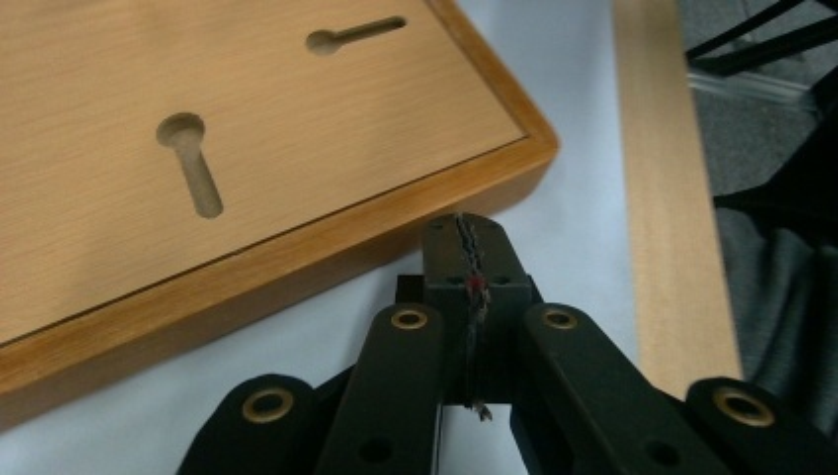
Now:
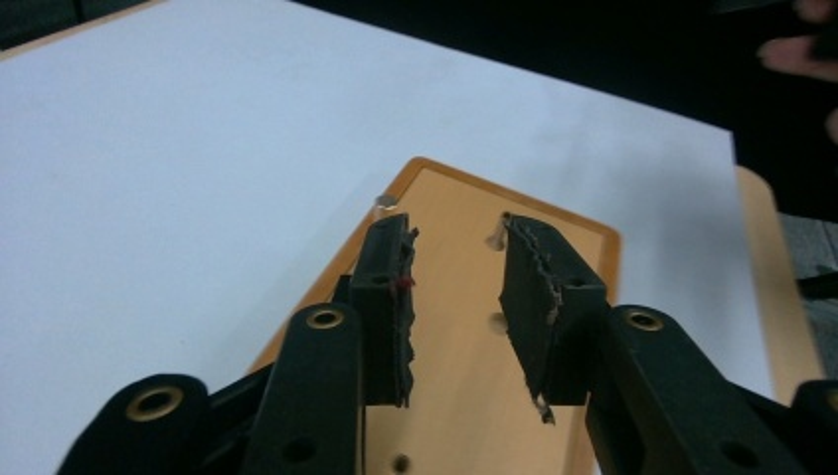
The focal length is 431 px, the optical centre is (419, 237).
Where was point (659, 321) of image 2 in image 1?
on the gripper
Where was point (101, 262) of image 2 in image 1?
out of view
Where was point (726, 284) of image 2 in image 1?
[573, 38]
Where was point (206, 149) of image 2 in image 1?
out of view
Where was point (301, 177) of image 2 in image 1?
out of view
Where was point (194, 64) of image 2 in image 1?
out of view
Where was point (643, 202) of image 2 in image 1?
out of view
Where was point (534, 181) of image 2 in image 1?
out of view
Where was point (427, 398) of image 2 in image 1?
out of view
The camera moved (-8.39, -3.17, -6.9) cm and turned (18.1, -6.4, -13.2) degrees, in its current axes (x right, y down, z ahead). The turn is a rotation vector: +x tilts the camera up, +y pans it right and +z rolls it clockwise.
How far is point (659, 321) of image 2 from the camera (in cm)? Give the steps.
Same point in image 1: it moves with the camera, so can't triangulate
Estimated depth ≈ 6.7 cm
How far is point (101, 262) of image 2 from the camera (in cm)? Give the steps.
Same point in image 1: out of view, so can't triangulate
Estimated depth ≈ 19.7 cm
